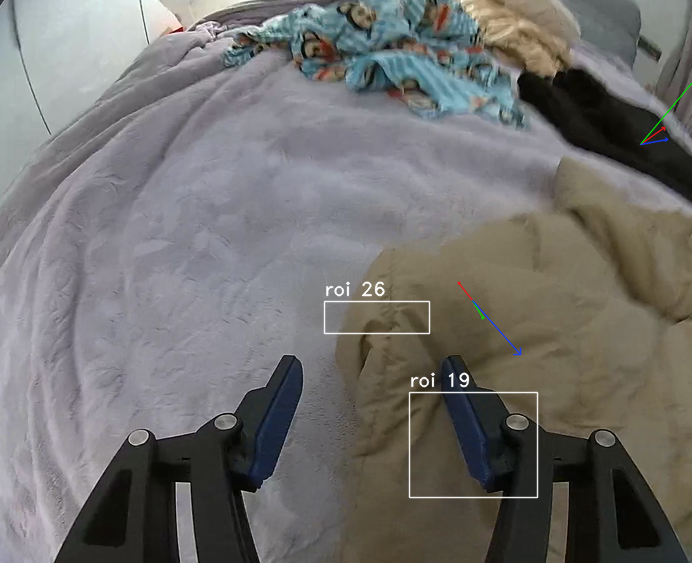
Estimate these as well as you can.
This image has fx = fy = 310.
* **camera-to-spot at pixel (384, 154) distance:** 9.6 inches.
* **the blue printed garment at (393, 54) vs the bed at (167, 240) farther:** The blue printed garment.
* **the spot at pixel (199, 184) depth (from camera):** 9.5 inches.
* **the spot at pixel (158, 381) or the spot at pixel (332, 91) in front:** The spot at pixel (158, 381).
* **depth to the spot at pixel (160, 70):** 15.6 inches.
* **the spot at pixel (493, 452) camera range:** 2.5 inches.
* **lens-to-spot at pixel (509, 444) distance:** 2.5 inches.
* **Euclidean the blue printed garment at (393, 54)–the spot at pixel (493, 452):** 14.3 inches.
